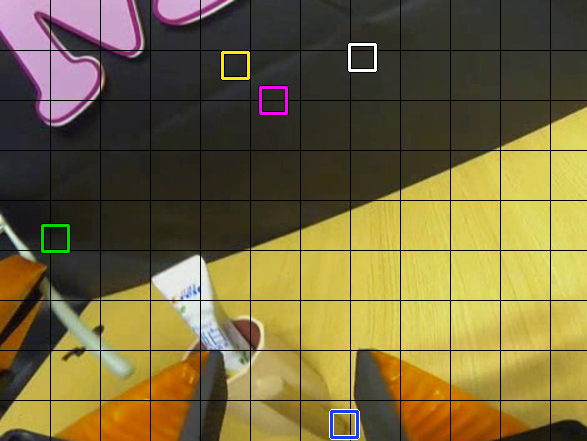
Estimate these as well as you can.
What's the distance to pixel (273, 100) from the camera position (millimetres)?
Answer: about 404 millimetres
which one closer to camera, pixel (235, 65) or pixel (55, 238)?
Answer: pixel (235, 65)
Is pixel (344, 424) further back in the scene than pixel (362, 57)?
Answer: no
